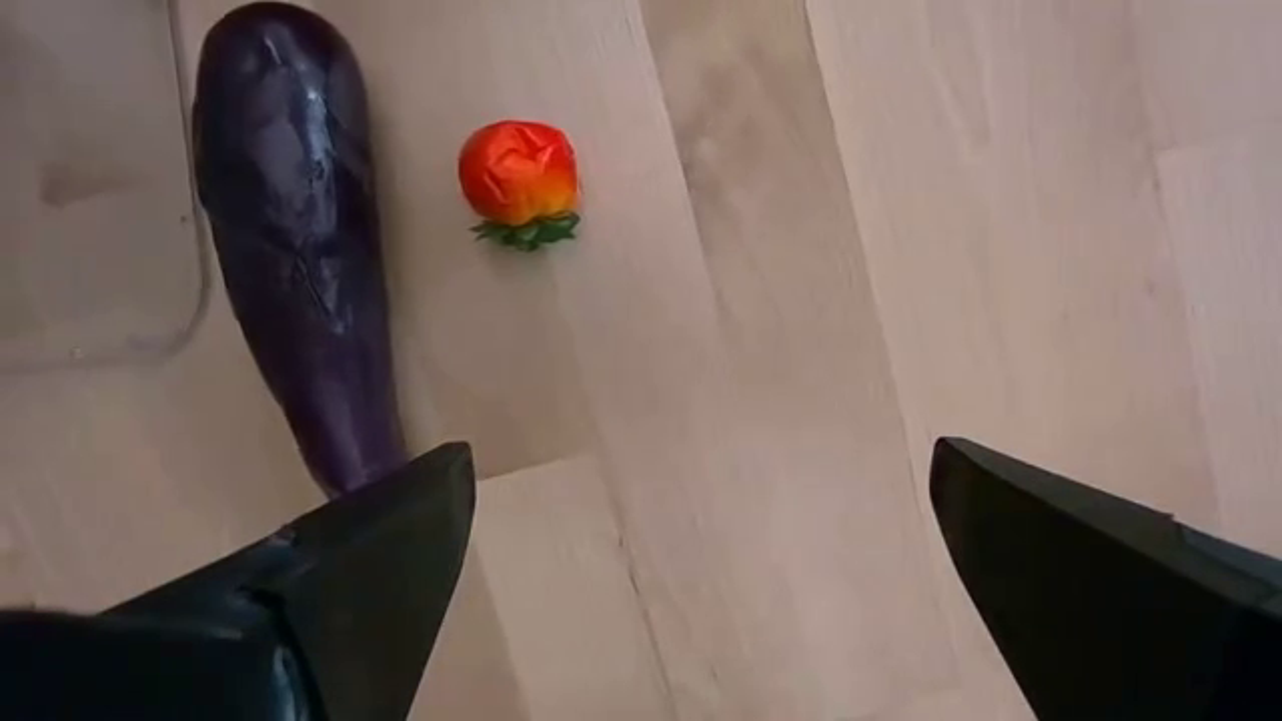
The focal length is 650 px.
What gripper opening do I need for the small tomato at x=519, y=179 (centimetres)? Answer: 3.1 centimetres
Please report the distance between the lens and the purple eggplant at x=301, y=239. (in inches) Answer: 6.6 inches
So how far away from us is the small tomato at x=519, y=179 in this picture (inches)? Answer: 6.7 inches
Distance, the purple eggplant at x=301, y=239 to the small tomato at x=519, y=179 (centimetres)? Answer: 5.8 centimetres
